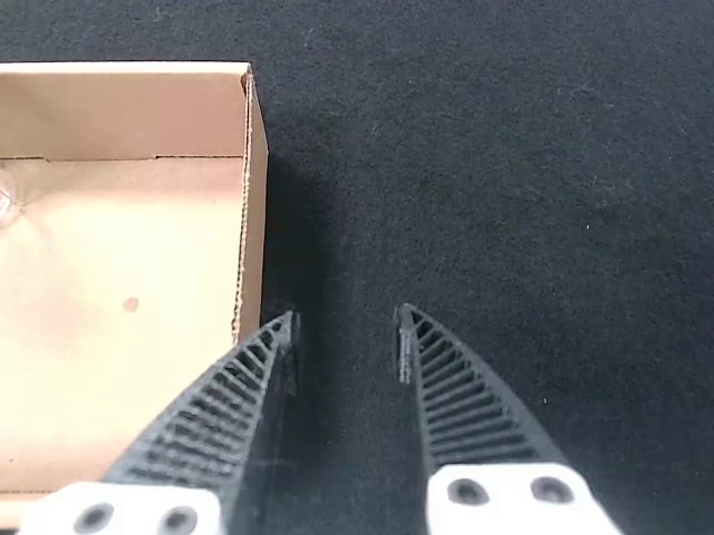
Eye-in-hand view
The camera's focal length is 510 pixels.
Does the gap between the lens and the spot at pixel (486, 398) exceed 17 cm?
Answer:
no
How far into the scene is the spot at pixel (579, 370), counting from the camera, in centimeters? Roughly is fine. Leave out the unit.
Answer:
19
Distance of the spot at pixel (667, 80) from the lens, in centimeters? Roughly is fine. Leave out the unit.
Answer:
25
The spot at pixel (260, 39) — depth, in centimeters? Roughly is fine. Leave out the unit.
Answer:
27
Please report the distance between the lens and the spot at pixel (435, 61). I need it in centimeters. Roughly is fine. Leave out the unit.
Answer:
26
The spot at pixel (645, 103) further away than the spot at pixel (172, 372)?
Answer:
yes
